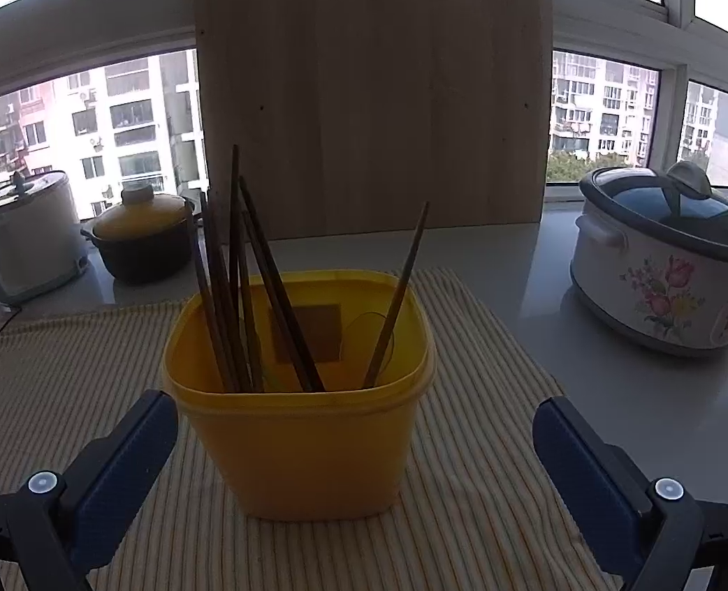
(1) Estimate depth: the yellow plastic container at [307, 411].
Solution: 18.6 centimetres.
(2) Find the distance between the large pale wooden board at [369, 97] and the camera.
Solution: 57.4 centimetres.
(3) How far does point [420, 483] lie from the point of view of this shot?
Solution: 29.7 centimetres.
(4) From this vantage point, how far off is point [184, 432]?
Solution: 33.3 centimetres.
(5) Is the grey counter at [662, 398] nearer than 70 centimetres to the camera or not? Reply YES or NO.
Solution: YES.
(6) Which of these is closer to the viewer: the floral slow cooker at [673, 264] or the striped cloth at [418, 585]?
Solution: The striped cloth.
